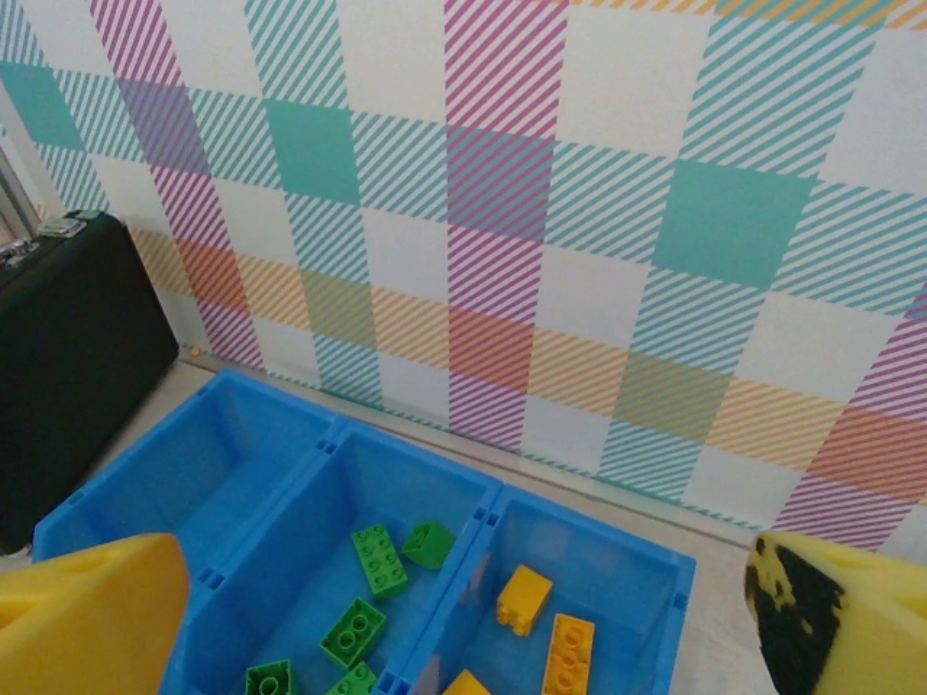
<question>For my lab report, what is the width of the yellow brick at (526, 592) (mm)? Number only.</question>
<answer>34</answer>
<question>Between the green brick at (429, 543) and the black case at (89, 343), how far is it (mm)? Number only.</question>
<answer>400</answer>
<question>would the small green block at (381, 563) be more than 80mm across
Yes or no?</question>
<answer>no</answer>
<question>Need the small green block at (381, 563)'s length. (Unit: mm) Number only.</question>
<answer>65</answer>
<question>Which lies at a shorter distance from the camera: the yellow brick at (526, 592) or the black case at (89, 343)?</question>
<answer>yellow brick</answer>
